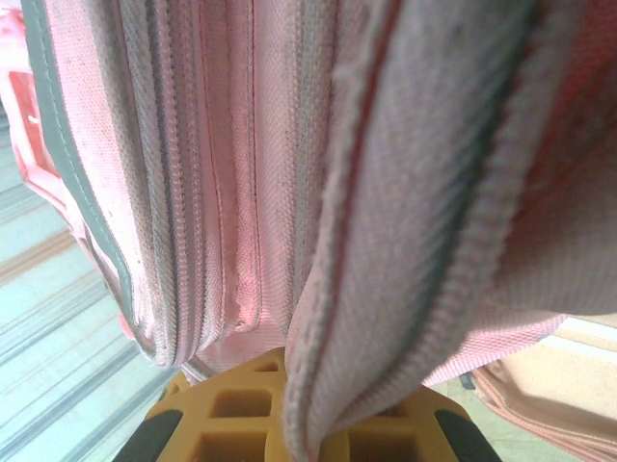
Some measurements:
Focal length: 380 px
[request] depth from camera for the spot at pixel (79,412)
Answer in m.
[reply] approximately 0.584 metres
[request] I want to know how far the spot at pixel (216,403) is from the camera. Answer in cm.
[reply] approximately 6.6 centimetres
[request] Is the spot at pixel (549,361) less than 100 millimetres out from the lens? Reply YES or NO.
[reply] NO
